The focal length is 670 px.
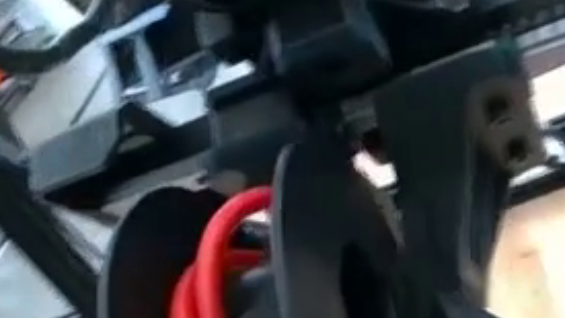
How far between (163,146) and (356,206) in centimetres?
7.0

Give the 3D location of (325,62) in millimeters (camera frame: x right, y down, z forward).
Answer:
(10, -21, 150)

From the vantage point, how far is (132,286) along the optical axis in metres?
0.127

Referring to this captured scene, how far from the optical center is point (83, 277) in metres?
0.620

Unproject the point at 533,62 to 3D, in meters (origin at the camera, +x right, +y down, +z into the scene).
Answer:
(0.057, -0.022, 0.152)

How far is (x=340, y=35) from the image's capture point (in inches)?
5.81

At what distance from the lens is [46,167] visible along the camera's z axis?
0.180 metres

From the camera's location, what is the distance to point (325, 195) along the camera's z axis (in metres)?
0.124

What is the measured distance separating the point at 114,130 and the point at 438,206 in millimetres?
87

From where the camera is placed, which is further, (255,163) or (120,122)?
(120,122)

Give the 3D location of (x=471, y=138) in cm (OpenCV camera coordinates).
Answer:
(3.9, -0.4, 13.6)

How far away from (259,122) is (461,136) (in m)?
0.046

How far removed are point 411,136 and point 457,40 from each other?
0.031 m

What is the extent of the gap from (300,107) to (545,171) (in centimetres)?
44.1

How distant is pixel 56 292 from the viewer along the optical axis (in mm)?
622

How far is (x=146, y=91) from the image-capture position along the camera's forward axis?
7.966ft

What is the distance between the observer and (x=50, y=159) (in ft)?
0.590

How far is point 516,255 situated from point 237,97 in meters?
0.405

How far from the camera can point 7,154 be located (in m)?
0.554
